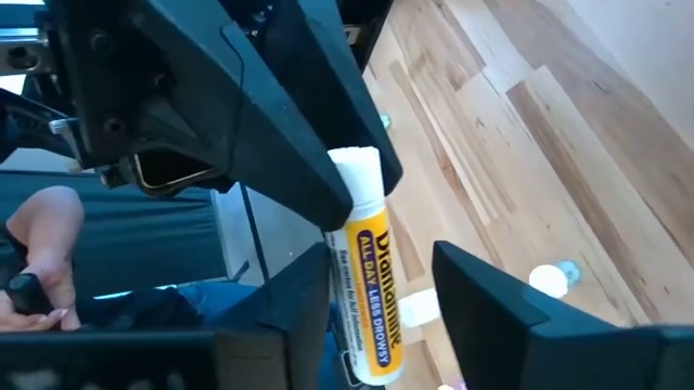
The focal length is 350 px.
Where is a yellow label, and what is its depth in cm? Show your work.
Location: (367, 298)
Edges: (357, 297), (394, 290)
Size in the image = sqrt((394 - 357)^2 + (297 - 290)^2) = 38 px
Physical size ≈ 1.1 cm
Depth = focal length * physical size / size in the image = 350 * 1.1 / 38 = 10.1 cm
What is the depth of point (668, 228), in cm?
27.5
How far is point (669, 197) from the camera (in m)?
0.274
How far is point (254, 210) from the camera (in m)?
2.225
